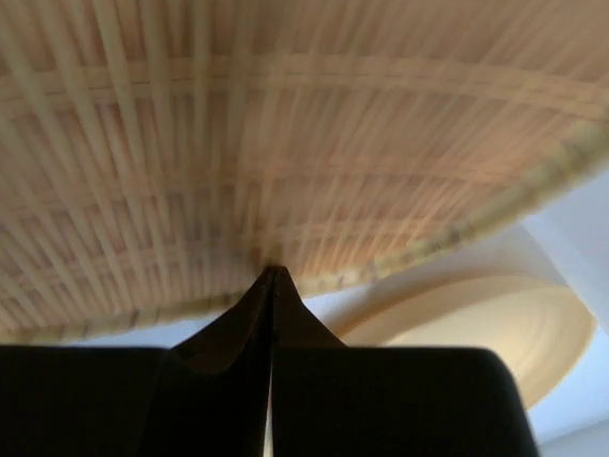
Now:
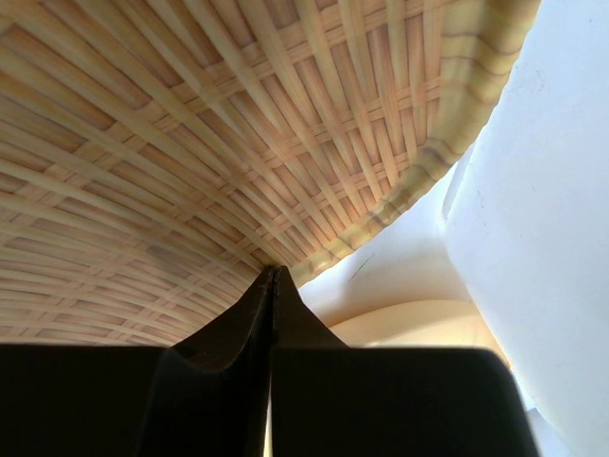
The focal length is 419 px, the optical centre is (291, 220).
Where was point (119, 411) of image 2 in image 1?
on the gripper
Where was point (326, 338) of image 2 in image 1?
on the gripper
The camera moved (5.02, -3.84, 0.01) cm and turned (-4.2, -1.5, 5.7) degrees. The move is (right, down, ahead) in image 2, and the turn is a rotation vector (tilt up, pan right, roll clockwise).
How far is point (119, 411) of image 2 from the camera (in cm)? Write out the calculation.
In image 1: it moves with the camera, so can't triangulate
Estimated depth ≈ 3.1 cm
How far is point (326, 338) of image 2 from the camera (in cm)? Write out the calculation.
In image 1: it moves with the camera, so can't triangulate
Estimated depth ≈ 8.3 cm
